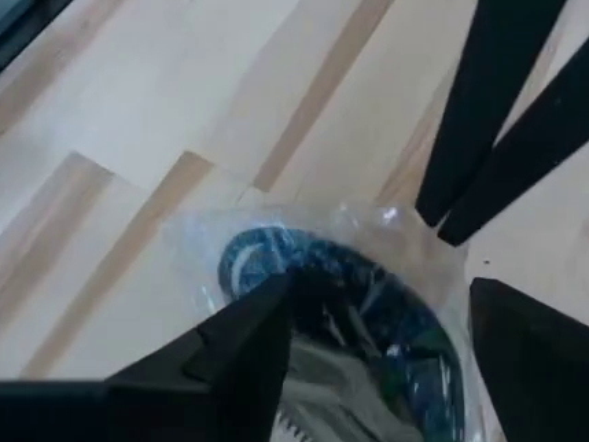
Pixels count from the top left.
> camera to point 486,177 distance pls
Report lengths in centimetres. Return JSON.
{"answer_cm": 6.2}
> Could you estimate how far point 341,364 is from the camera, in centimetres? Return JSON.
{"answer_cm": 16.3}
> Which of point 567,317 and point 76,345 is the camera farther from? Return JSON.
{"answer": "point 76,345"}
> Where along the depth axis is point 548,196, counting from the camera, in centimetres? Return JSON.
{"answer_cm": 19.8}
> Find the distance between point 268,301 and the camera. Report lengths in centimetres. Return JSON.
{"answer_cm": 8.9}
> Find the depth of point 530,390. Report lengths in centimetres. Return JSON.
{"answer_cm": 7.4}
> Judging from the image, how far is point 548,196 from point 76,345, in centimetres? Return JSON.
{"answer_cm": 21.4}
